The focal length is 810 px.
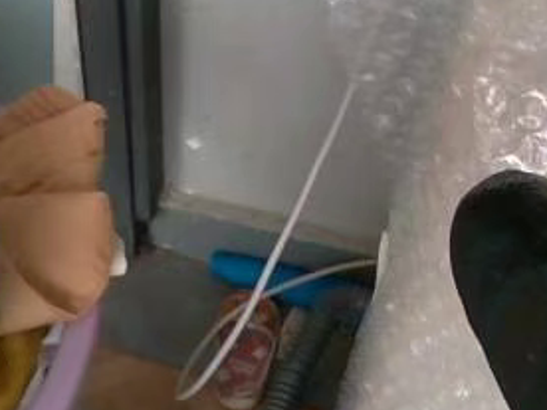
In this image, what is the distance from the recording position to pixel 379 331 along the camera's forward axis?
12.81 inches

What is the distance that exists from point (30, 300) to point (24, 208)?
4.1 cm

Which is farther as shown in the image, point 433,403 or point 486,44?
point 433,403

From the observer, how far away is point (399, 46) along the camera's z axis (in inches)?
10.10

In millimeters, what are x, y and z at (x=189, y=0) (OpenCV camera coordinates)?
(-92, -222, 862)

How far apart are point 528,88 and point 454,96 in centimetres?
2.5

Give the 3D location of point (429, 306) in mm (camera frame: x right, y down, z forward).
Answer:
(52, 35, 287)

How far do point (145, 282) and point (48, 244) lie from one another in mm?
686

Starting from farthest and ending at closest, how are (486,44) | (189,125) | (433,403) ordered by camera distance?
(189,125), (433,403), (486,44)

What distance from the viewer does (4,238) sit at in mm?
331

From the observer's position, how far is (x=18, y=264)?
12.92 inches

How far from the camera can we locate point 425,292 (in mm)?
287

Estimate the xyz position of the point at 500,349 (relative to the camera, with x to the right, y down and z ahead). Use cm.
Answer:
(2.6, 1.7, 9.8)

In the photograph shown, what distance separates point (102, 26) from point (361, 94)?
2.059 feet

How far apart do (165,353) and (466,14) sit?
78.5 cm

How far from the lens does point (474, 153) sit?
0.804 feet

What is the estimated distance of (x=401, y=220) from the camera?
0.977 feet

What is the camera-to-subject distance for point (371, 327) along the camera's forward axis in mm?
338

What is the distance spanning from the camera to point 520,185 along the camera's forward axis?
0.100m

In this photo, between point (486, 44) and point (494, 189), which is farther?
point (486, 44)

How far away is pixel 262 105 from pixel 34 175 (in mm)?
579

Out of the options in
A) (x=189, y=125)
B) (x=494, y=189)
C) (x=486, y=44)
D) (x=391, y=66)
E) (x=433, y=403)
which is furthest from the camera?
(x=189, y=125)
